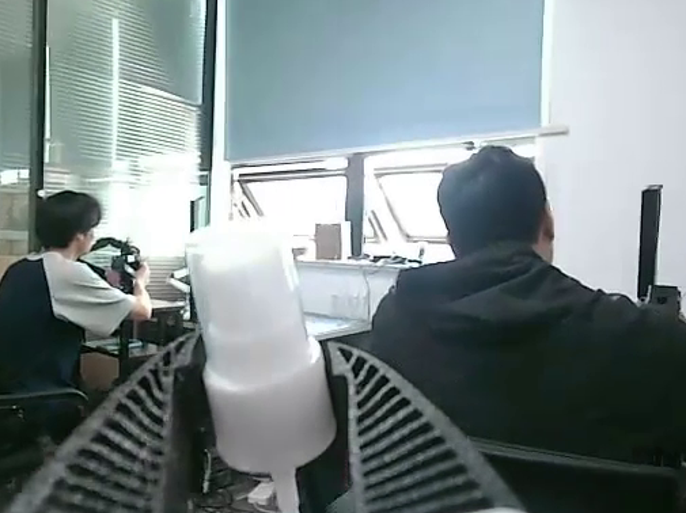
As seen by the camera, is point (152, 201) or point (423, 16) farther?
point (152, 201)

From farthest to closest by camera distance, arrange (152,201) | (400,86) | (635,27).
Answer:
(152,201) > (400,86) > (635,27)

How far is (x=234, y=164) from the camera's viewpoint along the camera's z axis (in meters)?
3.060

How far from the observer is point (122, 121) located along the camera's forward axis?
120.34 inches

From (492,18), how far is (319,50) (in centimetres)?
81.2

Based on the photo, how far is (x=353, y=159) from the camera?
266.6cm

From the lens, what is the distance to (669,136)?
6.204 ft

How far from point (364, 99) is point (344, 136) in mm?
176

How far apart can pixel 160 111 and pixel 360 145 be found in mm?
1209

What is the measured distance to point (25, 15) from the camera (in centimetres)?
274.6

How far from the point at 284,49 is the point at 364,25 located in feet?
1.522

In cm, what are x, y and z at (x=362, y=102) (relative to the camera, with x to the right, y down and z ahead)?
(8.0, -65.2, 260.2)

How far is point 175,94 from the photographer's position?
320.5cm

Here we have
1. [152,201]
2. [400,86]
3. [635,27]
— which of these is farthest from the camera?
[152,201]

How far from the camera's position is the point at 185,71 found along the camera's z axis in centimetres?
323.7

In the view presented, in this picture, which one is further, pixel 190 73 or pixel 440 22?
pixel 190 73

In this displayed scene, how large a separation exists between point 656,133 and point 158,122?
2.301m

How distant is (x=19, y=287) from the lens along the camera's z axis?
190.1 cm

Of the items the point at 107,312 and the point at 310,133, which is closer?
the point at 107,312

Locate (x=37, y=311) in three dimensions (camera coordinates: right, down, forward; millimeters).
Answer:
(-957, 173, 1892)

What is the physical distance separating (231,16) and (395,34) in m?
1.054

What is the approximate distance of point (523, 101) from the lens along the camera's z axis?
7.126ft

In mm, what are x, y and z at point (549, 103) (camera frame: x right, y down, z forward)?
(691, -514, 2112)
